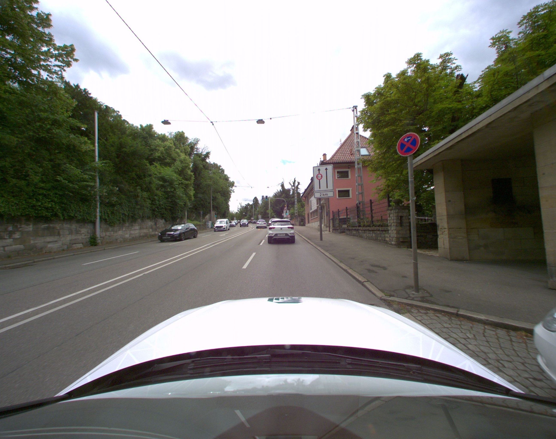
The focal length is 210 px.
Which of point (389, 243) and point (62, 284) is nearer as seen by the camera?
point (62, 284)

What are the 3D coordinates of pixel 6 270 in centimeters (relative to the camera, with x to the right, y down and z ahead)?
(-961, 181, 726)

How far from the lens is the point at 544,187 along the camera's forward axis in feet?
11.8

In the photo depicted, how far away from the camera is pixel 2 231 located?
29.6 ft

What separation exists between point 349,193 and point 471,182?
46.1 feet

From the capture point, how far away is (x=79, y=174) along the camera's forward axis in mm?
11322

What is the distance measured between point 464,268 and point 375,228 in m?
5.90

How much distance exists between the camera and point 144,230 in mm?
18494

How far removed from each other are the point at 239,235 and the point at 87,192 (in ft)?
36.7

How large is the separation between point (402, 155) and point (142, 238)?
20.5 meters

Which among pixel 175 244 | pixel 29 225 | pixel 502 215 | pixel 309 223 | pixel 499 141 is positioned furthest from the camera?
pixel 309 223

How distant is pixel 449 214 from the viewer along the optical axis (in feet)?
20.4

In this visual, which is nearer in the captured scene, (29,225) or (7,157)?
(7,157)

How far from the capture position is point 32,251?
10.1 m

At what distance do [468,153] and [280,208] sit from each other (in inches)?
1921

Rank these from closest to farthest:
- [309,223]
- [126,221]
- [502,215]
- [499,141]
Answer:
[499,141] < [502,215] < [126,221] < [309,223]

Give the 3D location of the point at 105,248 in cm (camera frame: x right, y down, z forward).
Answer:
(-1063, 183, 1254)

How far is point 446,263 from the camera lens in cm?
568

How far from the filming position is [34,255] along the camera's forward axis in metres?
9.95

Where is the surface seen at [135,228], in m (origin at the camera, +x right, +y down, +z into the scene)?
(-12.31, 0.84, 17.49)

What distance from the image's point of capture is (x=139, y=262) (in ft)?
26.1

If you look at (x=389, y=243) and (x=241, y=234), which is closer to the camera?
(x=389, y=243)

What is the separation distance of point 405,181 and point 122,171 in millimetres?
19075
